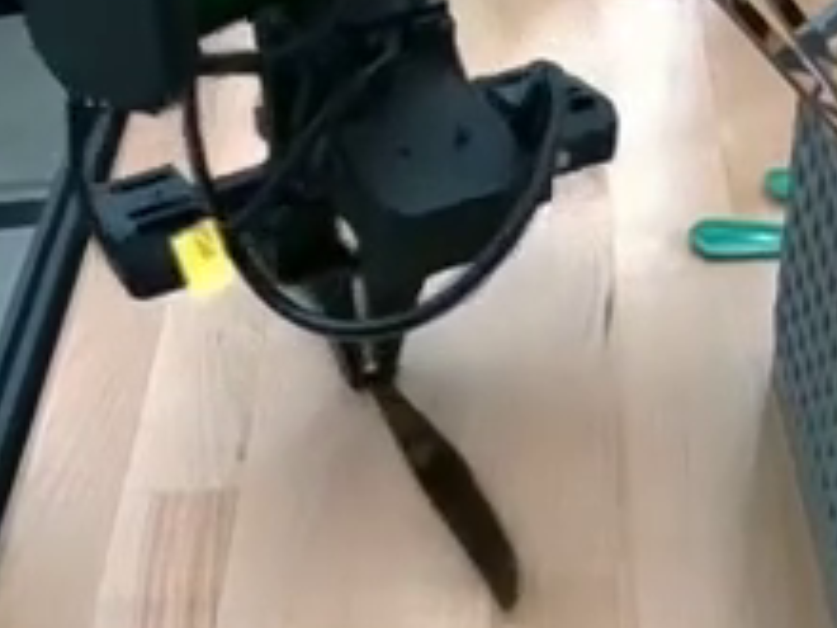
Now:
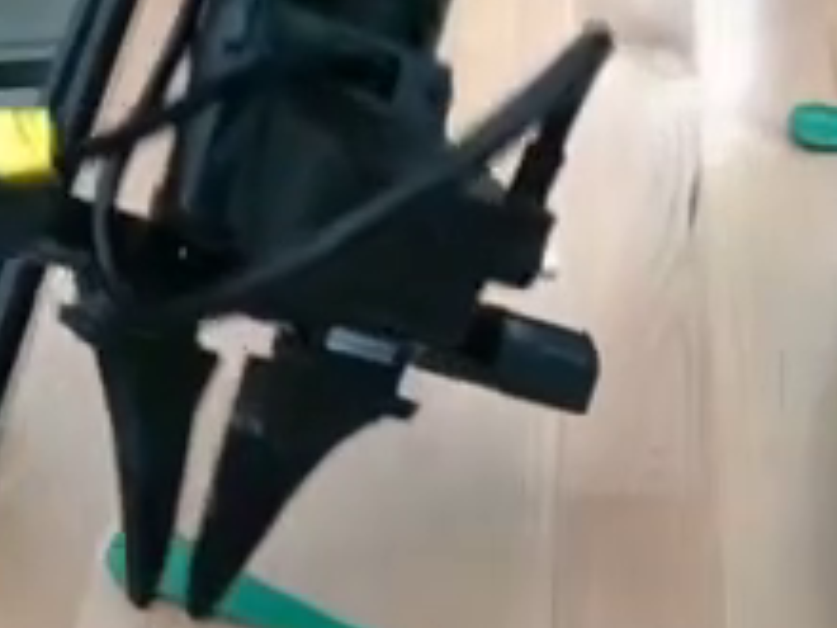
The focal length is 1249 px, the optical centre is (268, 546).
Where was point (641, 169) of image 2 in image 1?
[563, 280]
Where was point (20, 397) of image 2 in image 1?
[19, 515]
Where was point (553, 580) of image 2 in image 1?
out of view
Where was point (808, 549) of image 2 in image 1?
[715, 612]
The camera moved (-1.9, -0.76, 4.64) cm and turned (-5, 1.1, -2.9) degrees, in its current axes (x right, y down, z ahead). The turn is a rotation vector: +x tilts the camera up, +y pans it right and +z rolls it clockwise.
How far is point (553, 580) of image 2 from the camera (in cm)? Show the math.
Same point in image 1: out of view, so can't triangulate
Depth ≈ 35.8 cm
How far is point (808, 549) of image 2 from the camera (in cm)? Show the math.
Same point in image 1: (715, 612)
Lens distortion: small
With the camera's turn undone = (715, 612) rotated by (5, -1.1, 2.9) degrees = (686, 525)
Disparity in x = 686 - 808 = -122 px
Pixels from centre = 686 - 268 = 418 px
Depth = (focal length × move right - pixels from centre × move ahead) / disparity = (1249 × (-1.9) - 418 × 4.64) / (-122) = (-2373.1 - 1939.52) / (-122) = -4312.62 / (-122) = 35.3 cm
